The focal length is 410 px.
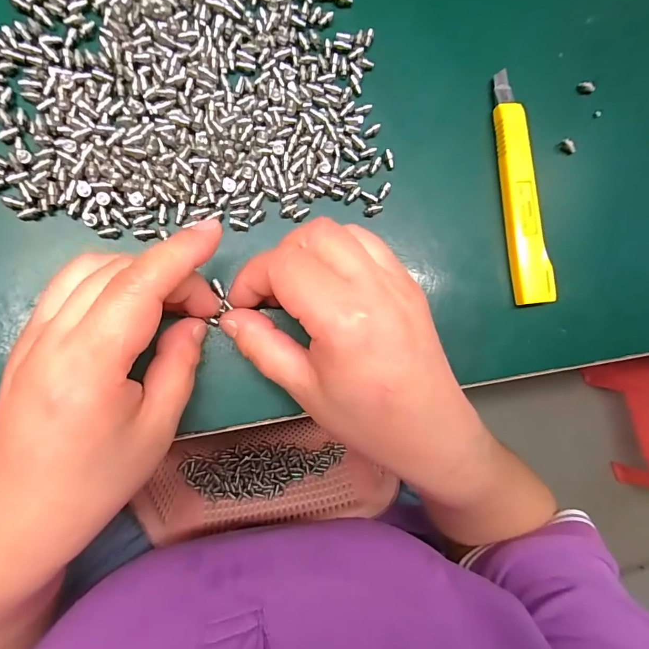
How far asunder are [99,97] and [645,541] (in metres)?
1.45

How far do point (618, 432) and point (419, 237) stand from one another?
1123 mm

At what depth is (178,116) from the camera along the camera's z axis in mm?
205

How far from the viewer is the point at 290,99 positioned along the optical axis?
21.7 centimetres

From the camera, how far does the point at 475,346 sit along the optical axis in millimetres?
231

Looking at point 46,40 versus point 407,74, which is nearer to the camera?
point 46,40

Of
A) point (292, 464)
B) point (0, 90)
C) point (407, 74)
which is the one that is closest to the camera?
point (0, 90)

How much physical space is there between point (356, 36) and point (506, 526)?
310 millimetres

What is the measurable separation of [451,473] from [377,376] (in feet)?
0.23

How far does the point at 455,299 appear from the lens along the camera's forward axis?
230 mm

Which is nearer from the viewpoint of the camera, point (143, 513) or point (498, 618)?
point (498, 618)

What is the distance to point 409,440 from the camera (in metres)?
0.18

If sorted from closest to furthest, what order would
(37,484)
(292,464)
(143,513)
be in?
(37,484) → (143,513) → (292,464)

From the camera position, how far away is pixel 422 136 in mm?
236

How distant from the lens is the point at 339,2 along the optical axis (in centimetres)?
22.8

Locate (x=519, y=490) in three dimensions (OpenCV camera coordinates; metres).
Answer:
(0.133, 0.114, 0.276)

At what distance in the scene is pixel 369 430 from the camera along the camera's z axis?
0.17 meters

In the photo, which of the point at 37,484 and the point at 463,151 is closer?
the point at 37,484

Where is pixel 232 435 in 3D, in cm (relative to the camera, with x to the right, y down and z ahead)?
(-9.0, 10.9, 39.5)

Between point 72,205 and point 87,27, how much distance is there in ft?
0.29

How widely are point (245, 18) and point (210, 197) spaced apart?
0.10 m

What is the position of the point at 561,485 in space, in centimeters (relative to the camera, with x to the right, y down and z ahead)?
(74.9, 51.0, 128.1)

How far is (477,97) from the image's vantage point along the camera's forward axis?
0.24 meters
